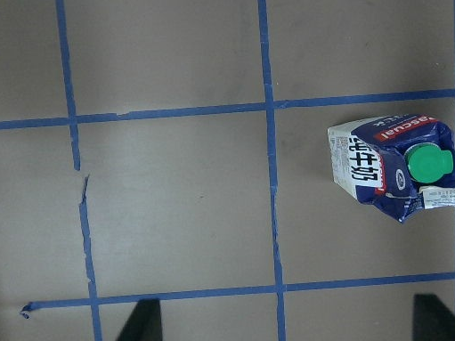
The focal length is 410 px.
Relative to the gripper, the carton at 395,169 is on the right.
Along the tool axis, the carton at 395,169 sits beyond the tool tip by 19.3 cm.
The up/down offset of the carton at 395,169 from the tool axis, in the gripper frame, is 2.5 cm up.
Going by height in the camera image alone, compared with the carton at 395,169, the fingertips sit lower.
